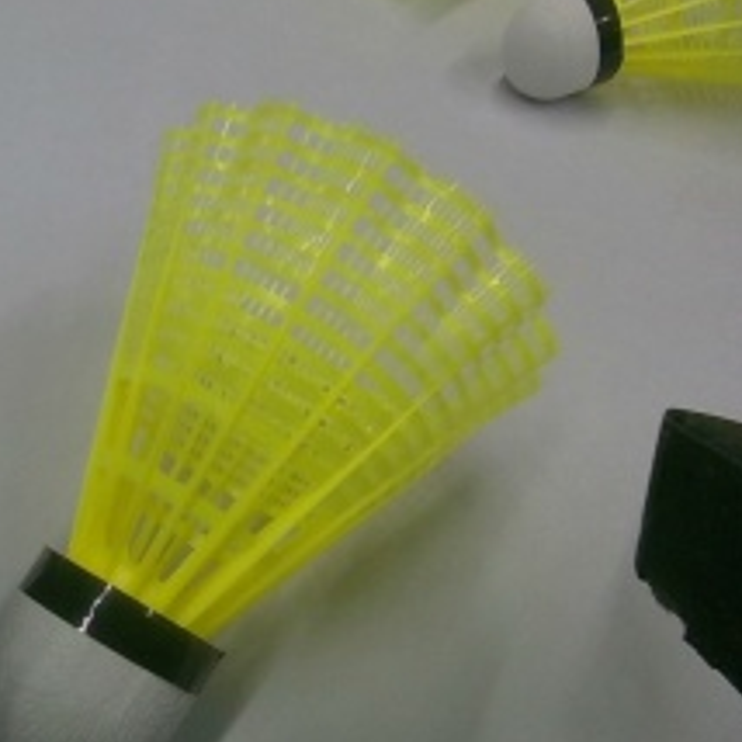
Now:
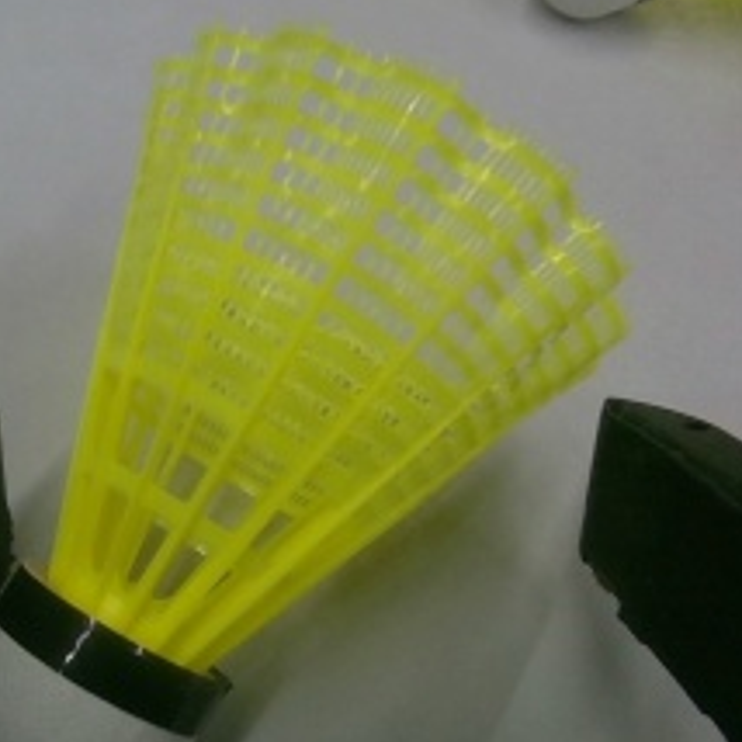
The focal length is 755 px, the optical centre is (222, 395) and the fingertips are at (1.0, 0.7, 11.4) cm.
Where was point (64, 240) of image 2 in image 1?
[83, 290]
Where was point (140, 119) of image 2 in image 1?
[151, 185]
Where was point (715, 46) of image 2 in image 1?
[665, 124]
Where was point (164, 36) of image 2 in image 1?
[173, 114]
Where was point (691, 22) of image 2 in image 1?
[642, 103]
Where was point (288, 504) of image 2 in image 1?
[269, 488]
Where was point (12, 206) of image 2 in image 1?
[37, 261]
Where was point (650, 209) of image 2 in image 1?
[607, 261]
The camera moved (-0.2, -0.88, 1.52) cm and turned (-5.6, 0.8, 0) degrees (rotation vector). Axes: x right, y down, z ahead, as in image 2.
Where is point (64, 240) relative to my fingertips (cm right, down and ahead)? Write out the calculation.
Same point in image 1: (83, 290)
Lens distortion: small
Without the rotation = (83, 290) rotated by (5.6, -0.8, 0) degrees = (69, 213)
Disparity in y = 213 - 240 = -27 px
Pixels from centre = 213 - 395 = -182 px
Depth = (focal length * move down - pixels from centre * move ahead) / disparity = (755 * (-0.88) - (-182) * 1.52) / (-27) = (-664.4 - (-276.64)) / (-27) = -387.76 / (-27) = 14.4 cm
Right of the camera = (x - centre x) * depth / focal length = (64 - 222) * 14.4 / 755 = -3.0 cm
Down from the camera = (y - centre y) * depth / focal length = (240 - 395) * 14.4 / 755 = -3.0 cm
Offset = (right, down, depth) - fingertips = (-3.0, -3.0, 14.4) - (1.0, 0.7, 11.4) = (-4.0, -3.7, 3.0) cm
Is that point where the fingertips would close? no
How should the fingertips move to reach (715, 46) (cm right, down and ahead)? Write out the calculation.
Same point in image 1: (665, 124)
Lens distortion: small
Without the rotation = (665, 124) rotated by (5.6, -0.8, 0) degrees = (669, 40)
Disparity in x = 669 - 715 = -46 px
Pixels from centre = 669 - 222 = 447 px
Depth = (focal length * move right - pixels from centre * move ahead) / disparity = (755 * (-0.2) - 447 * 1.52) / (-46) = (-151 - 679.44) / (-46) = -830.44 / (-46) = 18.1 cm
Right of the camera ~ 12.0 cm
Down from the camera ~ -8.4 cm
Offset = (right, down, depth) - fingertips = (12.0, -8.4, 18.1) - (1.0, 0.7, 11.4) = (11.0, -9.1, 6.7) cm
Is that point where the fingertips would close? no
